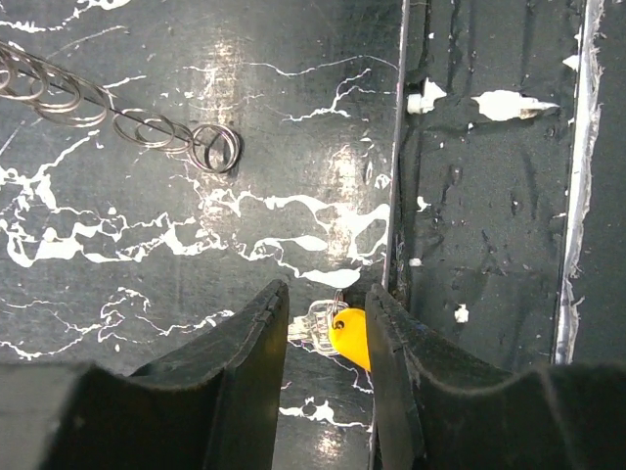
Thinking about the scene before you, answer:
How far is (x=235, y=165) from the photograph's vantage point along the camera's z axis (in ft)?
0.676

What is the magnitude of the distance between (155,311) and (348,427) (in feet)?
0.369

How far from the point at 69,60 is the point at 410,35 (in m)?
0.181

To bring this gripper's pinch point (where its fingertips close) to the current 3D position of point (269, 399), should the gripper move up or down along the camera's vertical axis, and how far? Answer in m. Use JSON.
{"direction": "down", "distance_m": 0.022}

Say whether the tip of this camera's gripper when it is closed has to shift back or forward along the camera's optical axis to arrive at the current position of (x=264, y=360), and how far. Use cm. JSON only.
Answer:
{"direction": "back", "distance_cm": 5.2}

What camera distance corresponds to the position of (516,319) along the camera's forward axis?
173mm

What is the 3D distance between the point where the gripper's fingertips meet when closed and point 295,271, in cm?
5.0

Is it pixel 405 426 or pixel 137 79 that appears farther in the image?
pixel 137 79

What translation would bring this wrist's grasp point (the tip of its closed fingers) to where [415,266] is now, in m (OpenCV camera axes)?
(0.041, -0.005, 0.036)

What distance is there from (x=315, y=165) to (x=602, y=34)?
0.126 meters

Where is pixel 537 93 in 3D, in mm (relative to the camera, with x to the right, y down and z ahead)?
(93, -58, 169)

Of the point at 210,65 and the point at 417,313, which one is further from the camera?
the point at 210,65

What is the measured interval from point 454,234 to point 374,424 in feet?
0.303

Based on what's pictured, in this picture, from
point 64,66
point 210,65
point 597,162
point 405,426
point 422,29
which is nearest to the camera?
point 405,426

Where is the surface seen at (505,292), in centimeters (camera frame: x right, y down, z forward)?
(8.1, 2.4, 17.5)

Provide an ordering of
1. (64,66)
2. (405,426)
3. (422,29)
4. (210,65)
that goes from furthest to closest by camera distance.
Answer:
(64,66), (210,65), (422,29), (405,426)

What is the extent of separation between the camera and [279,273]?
0.658 ft

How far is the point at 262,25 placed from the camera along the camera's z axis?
20.1 cm

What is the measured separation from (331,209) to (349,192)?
11 millimetres

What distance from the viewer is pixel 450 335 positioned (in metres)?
0.181

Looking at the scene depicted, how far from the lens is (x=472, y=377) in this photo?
2.66 inches

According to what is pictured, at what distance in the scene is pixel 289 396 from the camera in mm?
200

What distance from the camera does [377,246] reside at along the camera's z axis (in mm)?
187

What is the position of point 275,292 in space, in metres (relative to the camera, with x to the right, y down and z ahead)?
(-0.011, 0.018, 0.131)

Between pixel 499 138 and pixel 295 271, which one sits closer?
pixel 499 138

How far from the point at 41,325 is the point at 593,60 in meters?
0.299

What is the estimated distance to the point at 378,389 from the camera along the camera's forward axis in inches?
4.09
